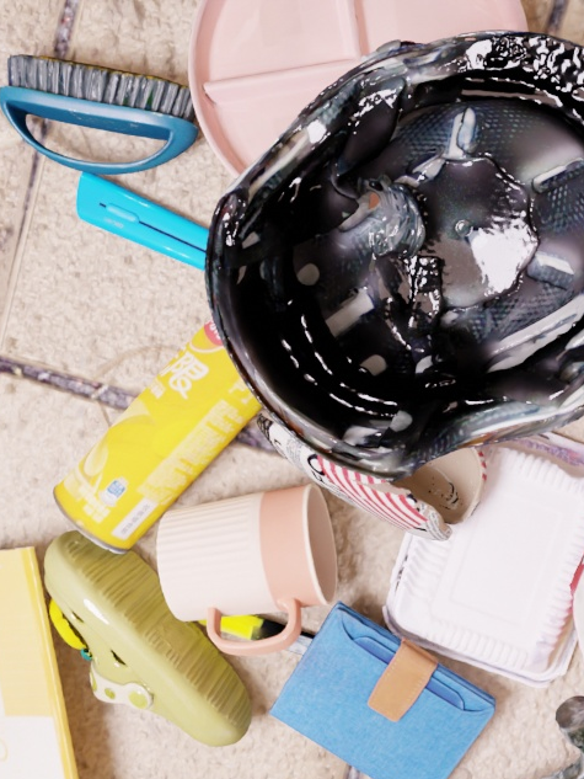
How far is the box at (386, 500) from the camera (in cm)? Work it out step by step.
Opposite edges: (262, 433), (486, 474)
Actual size across the line of sight ≈ 15.1 cm
Apparent size = sqrt((486 - 262)^2 + (474 - 433)^2) = 228 px
Focal length ≈ 1130 px
Distance = focal length * actual size / apparent size = 1130 * 15.1 / 228 = 74.8 cm
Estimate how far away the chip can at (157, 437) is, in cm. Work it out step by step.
Opposite edges: (233, 365), (78, 531)
Actual size across the line of sight ≈ 15.7 cm
Apparent size = sqrt((233 - 78)^2 + (531 - 365)^2) = 227 px
Distance = focal length * actual size / apparent size = 1130 * 15.7 / 227 = 78.2 cm
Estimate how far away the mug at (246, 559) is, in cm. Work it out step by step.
Opposite edges: (157, 569), (337, 569)
Actual size across the line of sight ≈ 12.3 cm
Apparent size = 337 - 157 = 180 px
Distance = focal length * actual size / apparent size = 1130 * 12.3 / 180 = 77.2 cm
